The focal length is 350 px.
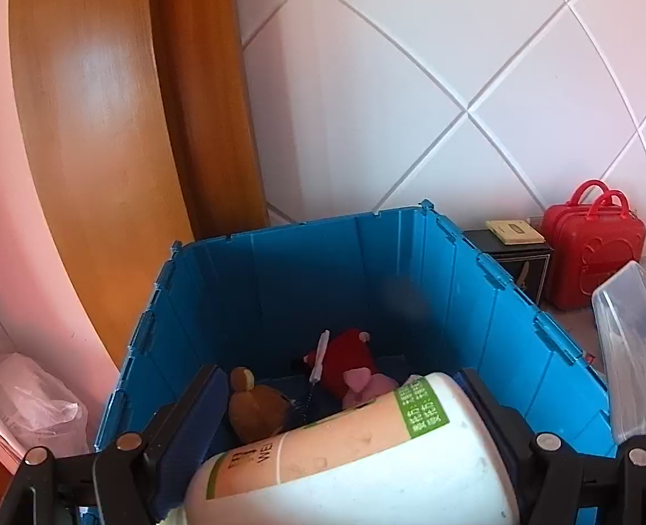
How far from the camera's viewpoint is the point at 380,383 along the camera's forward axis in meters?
0.507

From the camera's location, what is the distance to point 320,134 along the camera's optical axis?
0.643 metres

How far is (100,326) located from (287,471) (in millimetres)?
732

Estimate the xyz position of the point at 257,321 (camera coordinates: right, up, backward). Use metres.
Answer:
(-0.110, -0.098, -0.576)

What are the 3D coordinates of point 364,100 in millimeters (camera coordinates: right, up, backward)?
(77, 309, -617)

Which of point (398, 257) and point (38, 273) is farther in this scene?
point (38, 273)

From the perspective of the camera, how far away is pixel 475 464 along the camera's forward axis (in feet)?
0.202

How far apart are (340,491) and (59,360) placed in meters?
1.199

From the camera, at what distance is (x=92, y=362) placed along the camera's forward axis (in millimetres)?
873

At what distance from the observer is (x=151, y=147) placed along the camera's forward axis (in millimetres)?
477

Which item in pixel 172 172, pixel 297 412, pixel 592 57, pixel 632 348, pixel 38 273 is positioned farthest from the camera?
pixel 38 273

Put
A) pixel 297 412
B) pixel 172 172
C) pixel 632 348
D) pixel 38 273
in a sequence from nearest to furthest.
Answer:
pixel 632 348 → pixel 297 412 → pixel 172 172 → pixel 38 273

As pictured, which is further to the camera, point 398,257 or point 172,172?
point 398,257

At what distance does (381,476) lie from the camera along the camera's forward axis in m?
0.063

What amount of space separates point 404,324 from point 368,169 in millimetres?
312

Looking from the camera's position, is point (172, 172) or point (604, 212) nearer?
point (172, 172)

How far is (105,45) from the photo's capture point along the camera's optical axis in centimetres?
38.3

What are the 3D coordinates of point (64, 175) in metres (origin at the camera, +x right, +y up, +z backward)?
(-0.449, 0.156, -0.473)

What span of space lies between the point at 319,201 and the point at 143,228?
34.8cm

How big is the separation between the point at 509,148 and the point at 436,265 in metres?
0.405

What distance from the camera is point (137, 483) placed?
60mm

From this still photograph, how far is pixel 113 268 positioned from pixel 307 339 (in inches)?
15.10

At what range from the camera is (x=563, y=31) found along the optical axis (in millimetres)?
529
